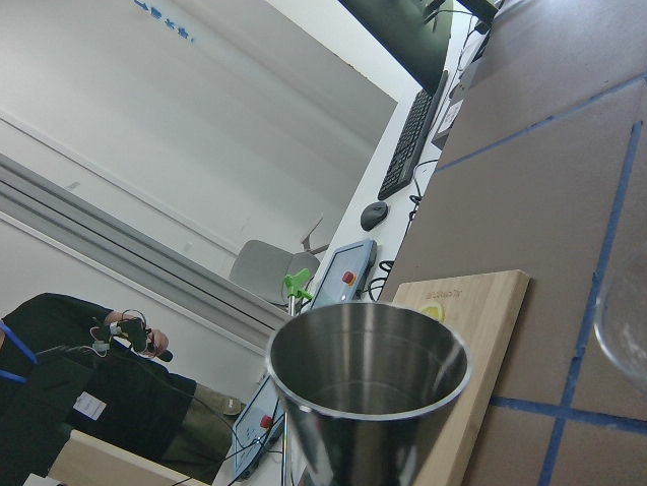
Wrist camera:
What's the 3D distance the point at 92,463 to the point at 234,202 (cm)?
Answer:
176.6 centimeters
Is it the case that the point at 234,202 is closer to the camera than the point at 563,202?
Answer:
No
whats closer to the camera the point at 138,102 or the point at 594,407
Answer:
The point at 594,407
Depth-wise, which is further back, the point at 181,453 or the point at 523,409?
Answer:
The point at 181,453
